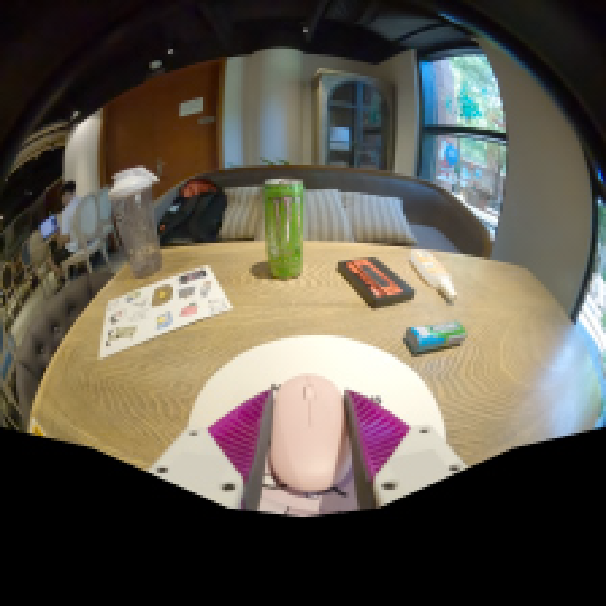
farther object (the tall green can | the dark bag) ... dark bag
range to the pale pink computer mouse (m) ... 0.125
